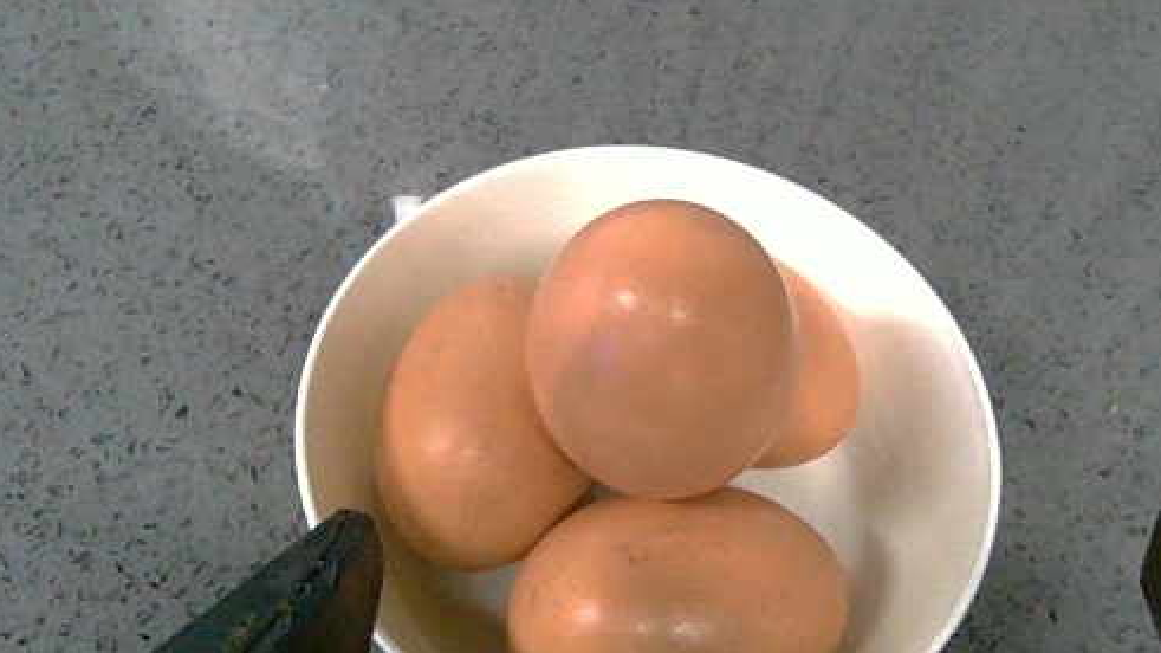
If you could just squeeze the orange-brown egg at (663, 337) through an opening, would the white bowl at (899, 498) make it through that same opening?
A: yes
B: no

B

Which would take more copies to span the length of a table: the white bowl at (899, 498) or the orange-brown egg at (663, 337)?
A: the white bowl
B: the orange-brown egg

B

